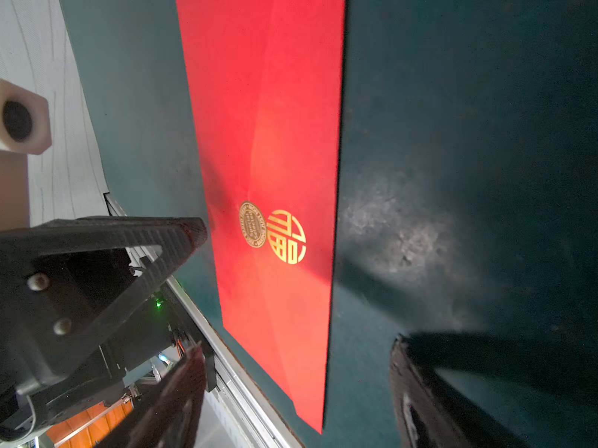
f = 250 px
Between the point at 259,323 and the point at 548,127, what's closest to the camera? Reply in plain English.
Closer: the point at 548,127
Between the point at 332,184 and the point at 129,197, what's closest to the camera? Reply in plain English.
Closer: the point at 332,184
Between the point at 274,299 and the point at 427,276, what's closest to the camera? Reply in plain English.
Closer: the point at 427,276
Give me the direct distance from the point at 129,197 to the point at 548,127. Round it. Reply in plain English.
Somewhere around 40 cm.
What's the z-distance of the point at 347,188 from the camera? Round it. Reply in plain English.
The point at 347,188 sits about 9 cm away.
